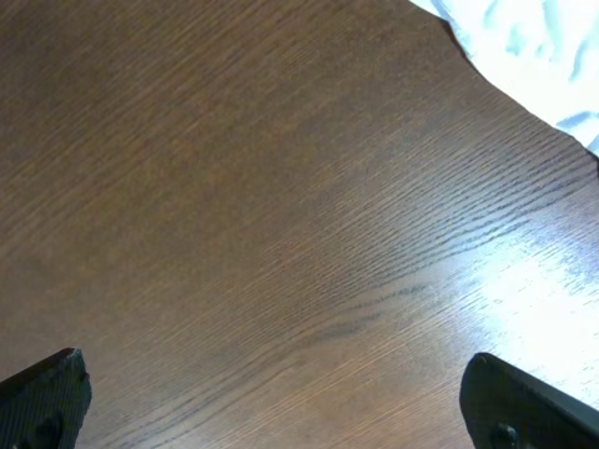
[request] How far away from the viewer does the point at <464, 50> sit (cm)? Use a full sentence.
[reply] From where the picture was taken, the point at <464, 50> is about 23.2 cm away.
[request] What's the z-distance of the point at <484, 404> from the camera (cm)? Use a full sentence.
[reply] The distance from the camera to the point at <484, 404> is 8.9 cm.
[request] Which of the point at <191, 172> and the point at <209, 397> is the camera farther from? Use a full sentence.
[reply] Out of the point at <191, 172> and the point at <209, 397>, the one further from the camera is the point at <209, 397>.
[request] Let me check the distance from the point at <209, 397> to the point at <587, 105>. (Unit: cm) Use a full sentence.
[reply] A string stretched from the point at <209, 397> to the point at <587, 105> would measure 30.5 cm.
